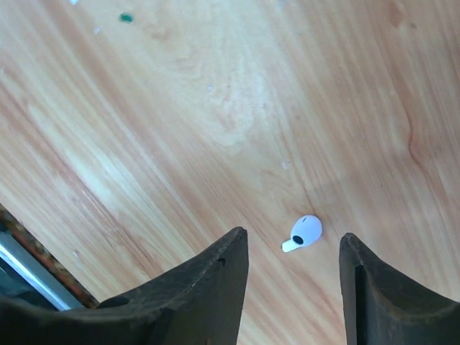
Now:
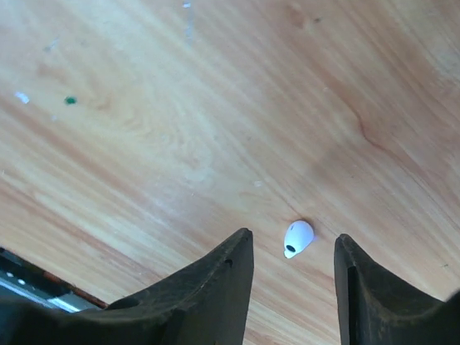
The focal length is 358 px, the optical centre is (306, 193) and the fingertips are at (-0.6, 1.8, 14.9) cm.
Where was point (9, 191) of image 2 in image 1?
out of view
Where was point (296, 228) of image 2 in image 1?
[307, 221]
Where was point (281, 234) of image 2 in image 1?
[286, 225]
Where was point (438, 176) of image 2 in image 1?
[459, 207]
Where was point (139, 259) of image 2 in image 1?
[117, 213]
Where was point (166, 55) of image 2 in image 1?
[253, 6]
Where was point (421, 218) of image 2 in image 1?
[427, 243]
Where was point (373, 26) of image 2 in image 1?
[459, 48]
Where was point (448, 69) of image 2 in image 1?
out of view
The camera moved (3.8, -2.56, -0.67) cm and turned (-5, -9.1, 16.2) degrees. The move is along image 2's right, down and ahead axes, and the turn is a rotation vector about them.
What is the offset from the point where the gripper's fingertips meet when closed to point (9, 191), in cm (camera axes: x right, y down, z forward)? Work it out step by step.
Same point in image 1: out of view, so can't triangulate
Estimated depth ≈ 21.4 cm
Right of the camera ≈ -18.1 cm
Down from the camera ≈ -0.1 cm
Offset = (right, down, depth) - fingertips = (-18.1, -0.1, 21.4) - (-0.6, 1.8, 14.9) = (-17.5, -1.9, 6.5) cm
If I closed now, would that point be between the fingertips? no
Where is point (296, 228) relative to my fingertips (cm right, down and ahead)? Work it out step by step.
Same point in image 1: (307, 221)
Lens distortion: small
With the camera's turn undone = (307, 221) rotated by (5, 9.1, -16.2) degrees = (367, 181)
Disparity in x = 367 - 296 = 71 px
Pixels from centre = 367 - 306 = 61 px
Depth = (focal length * move right - pixels from centre * move ahead) / disparity = (358 * 3.8 - 61 * (-0.67)) / 71 = (1360.4 - (-40.87)) / 71 = 1401.27 / 71 = 19.7 cm
Right of the camera = (x - centre x) * depth / focal length = (296 - 306) * 19.7 / 358 = -0.6 cm
Down from the camera = (y - centre y) * depth / focal length = (228 - 193) * 19.7 / 358 = 1.9 cm
Offset = (right, down, depth) - fingertips = (-0.6, 1.9, 19.7) - (-0.6, 1.8, 14.9) = (0.0, 0.1, 4.8) cm
If I closed now, would that point be between the fingertips? no
